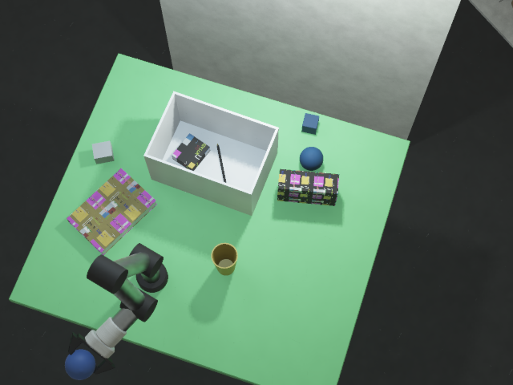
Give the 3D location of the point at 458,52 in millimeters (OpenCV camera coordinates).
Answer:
(792, -547, 3412)

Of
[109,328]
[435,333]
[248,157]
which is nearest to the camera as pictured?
[109,328]

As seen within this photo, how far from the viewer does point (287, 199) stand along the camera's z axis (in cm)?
238.0

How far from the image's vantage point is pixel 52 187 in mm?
3222

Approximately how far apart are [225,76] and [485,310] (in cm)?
124.6

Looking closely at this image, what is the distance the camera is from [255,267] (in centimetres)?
233.5

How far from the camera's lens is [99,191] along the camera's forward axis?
7.812 feet

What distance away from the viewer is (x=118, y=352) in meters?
3.008

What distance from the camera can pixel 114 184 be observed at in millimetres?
2388

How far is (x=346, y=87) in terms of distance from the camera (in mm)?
2967

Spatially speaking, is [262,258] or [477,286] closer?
[262,258]

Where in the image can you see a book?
(111, 211)

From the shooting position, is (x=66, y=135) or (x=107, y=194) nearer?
(x=107, y=194)

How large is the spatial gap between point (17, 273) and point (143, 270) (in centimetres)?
115.2

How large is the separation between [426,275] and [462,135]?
56.9 centimetres

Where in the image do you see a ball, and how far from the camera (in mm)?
[311,158], 2375 mm

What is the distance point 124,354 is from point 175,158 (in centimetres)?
90.6

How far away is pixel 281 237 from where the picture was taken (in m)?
2.364

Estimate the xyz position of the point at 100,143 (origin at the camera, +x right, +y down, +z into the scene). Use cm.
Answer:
(-43.3, -13.7, 242.1)
